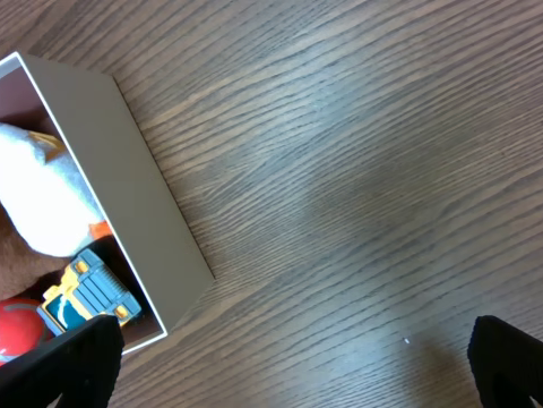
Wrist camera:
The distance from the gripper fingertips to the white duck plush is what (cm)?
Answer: 24.6 centimeters.
